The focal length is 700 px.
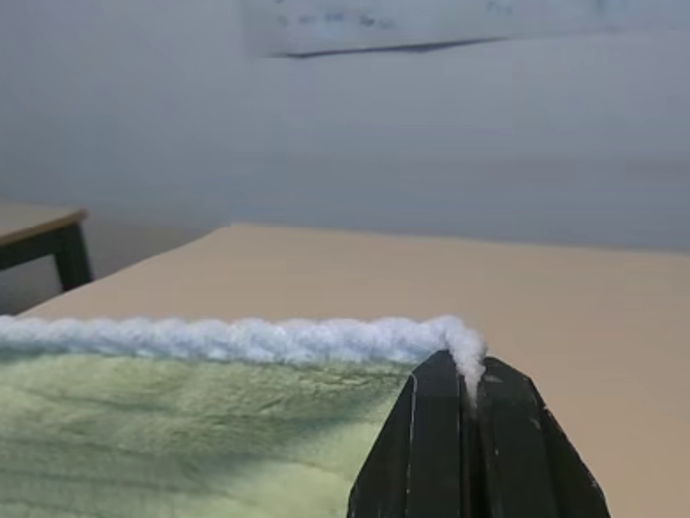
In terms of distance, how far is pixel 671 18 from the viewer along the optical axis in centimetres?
111.1

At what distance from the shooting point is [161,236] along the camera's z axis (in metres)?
1.843

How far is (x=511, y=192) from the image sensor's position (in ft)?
4.387

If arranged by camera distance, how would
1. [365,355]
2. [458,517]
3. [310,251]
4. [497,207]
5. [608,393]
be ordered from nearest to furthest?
[458,517], [365,355], [608,393], [310,251], [497,207]

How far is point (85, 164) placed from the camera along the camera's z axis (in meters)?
1.884

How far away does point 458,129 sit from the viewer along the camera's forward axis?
135.0 centimetres

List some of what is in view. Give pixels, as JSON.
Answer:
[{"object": "white edging", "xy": [136, 337]}]

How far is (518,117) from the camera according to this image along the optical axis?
1284mm

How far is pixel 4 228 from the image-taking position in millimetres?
1307

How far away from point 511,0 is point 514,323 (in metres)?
0.748

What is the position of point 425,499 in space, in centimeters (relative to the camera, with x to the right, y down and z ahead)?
(1.0, 3.0, 8.4)

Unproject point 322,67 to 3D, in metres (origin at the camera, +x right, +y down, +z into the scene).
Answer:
(-0.042, -0.389, 1.453)

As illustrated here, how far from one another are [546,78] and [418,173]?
31.7cm

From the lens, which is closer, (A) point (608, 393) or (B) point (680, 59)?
(A) point (608, 393)

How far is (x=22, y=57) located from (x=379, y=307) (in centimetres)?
148.7

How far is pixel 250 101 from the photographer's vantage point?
1.568m

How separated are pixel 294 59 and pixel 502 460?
1.461 metres

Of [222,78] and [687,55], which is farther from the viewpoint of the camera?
[222,78]
